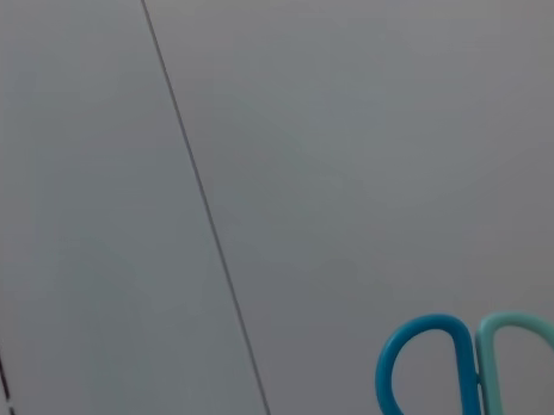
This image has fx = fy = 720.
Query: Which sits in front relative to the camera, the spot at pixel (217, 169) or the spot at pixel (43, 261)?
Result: the spot at pixel (217, 169)
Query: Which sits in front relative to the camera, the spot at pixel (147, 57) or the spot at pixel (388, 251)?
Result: the spot at pixel (388, 251)
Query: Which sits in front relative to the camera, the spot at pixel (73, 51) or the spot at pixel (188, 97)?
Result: the spot at pixel (188, 97)
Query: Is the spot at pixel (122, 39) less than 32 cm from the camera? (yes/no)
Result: no
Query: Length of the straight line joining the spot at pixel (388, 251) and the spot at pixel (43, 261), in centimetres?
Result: 42.3 cm
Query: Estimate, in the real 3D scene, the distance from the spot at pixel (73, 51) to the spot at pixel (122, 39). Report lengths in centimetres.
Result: 7.4 cm
